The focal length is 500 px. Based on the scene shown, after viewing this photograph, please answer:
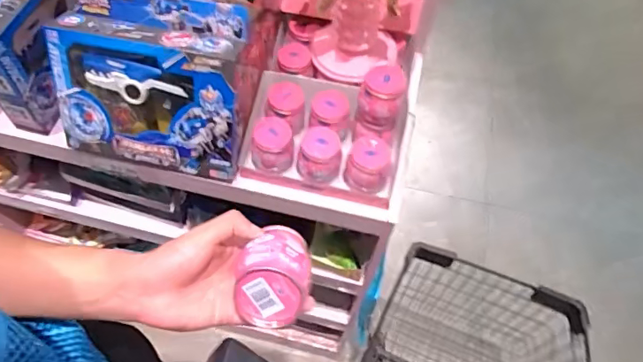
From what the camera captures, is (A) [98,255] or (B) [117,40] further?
(B) [117,40]

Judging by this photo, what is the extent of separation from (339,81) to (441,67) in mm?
1427

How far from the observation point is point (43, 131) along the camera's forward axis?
78.2cm

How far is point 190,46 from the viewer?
62.8 cm

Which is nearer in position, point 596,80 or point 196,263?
point 196,263

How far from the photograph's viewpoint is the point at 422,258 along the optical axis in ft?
3.309

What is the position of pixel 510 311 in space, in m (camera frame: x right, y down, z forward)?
(0.371, 0.255, 1.050)

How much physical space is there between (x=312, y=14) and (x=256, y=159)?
268 mm

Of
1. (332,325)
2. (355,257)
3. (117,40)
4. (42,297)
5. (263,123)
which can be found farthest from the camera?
(332,325)

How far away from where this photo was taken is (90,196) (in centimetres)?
103.4

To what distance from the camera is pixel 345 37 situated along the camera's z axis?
748mm

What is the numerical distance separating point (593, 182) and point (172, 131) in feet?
5.769

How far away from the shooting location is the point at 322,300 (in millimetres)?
1216

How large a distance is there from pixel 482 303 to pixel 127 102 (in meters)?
0.797

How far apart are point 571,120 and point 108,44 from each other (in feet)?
6.630

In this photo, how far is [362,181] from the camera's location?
72.5 centimetres

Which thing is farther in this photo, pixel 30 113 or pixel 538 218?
pixel 538 218

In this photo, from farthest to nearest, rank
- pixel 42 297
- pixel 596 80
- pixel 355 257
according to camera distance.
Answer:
pixel 596 80 → pixel 355 257 → pixel 42 297

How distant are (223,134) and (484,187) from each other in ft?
4.578

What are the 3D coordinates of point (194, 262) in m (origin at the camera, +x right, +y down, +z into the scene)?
(-0.111, 0.070, 0.427)

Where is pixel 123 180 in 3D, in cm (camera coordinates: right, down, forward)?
(-37.3, -0.2, 90.9)

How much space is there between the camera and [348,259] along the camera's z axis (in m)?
0.969

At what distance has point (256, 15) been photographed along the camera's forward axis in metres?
0.711
